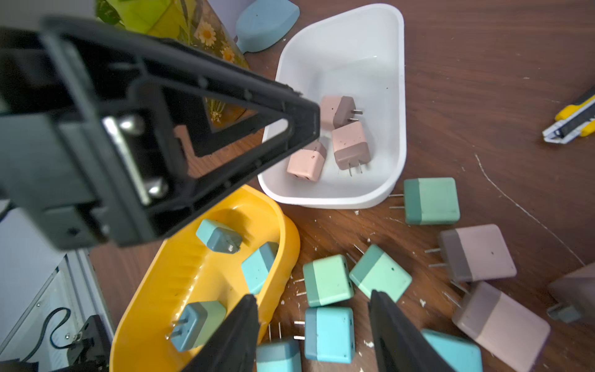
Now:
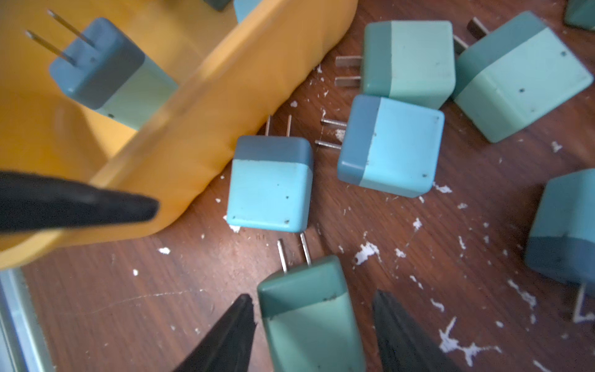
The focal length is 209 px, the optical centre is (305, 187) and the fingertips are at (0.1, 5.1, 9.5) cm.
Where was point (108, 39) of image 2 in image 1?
[193, 318]
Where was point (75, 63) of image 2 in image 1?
[181, 334]
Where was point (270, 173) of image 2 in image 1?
[274, 369]
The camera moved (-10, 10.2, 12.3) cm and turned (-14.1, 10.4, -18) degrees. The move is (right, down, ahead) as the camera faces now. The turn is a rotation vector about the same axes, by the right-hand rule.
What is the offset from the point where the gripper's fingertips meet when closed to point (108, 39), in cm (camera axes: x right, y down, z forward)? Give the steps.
Match in image 1: (193, 318)
Lens distortion: small, but non-square pixels can throw off triangulation
Depth by eye ≈ 10.8 cm
Right of the camera ≈ -10.3 cm
Down from the camera ≈ -7.2 cm
From the fingertips = (right, down, depth) − fingertips = (-10.3, -7.2, 10.8) − (0.1, 5.1, 9.5) = (-10.4, -12.3, 1.3) cm
Between the fingers? no
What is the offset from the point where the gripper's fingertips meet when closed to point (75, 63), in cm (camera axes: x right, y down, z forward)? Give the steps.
Match in image 1: (181, 334)
Lens distortion: small, but non-square pixels can throw off triangulation
Depth by eye ≈ 10.8 cm
Right of the camera ≈ -12.0 cm
Down from the camera ≈ -6.0 cm
From the fingertips = (right, down, depth) − fingertips = (-12.0, -6.0, 10.8) − (0.1, 5.1, 9.5) = (-12.1, -11.1, 1.3) cm
Between the fingers? no
